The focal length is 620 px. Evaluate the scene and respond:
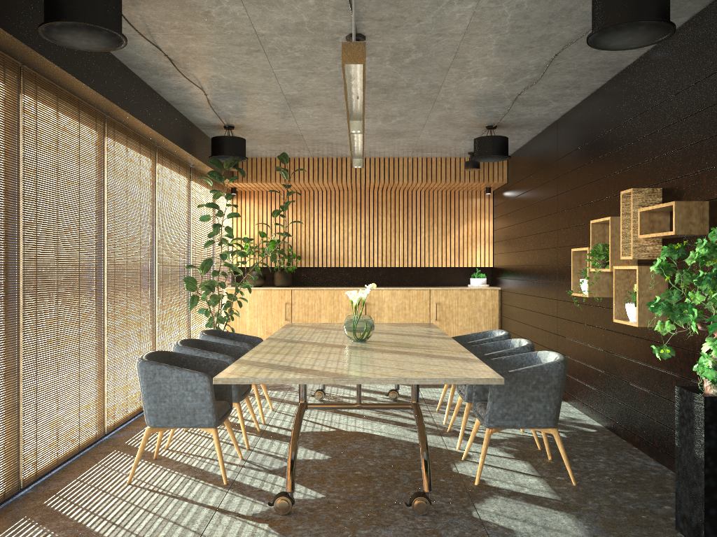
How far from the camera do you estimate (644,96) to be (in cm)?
541

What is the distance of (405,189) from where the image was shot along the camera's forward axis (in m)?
11.4

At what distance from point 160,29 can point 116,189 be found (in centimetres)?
188

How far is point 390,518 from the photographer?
4.00m

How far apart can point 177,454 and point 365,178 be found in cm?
671

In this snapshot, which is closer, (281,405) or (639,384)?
(639,384)

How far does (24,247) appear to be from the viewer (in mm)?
4485

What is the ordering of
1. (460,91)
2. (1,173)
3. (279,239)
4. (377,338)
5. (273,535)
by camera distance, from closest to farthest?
1. (273,535)
2. (1,173)
3. (377,338)
4. (460,91)
5. (279,239)

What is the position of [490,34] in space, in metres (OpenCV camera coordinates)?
(1.06, -1.88, 4.99)

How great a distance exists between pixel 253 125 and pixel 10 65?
13.2ft

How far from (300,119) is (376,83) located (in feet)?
5.89

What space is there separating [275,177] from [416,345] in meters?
5.87

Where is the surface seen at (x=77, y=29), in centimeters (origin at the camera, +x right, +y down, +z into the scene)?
(-169, -144, 372)

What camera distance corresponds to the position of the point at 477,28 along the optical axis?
15.9 ft

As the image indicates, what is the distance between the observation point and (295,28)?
15.9 ft

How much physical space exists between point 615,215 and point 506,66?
5.86ft

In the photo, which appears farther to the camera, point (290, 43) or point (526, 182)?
point (526, 182)

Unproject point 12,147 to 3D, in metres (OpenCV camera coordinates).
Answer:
(-2.40, -0.84, 4.31)

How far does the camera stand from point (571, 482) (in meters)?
4.66

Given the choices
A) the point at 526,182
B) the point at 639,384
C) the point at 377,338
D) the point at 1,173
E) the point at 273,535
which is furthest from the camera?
the point at 526,182

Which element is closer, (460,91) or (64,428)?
(64,428)

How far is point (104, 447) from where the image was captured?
557 cm

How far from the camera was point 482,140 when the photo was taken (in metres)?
8.06
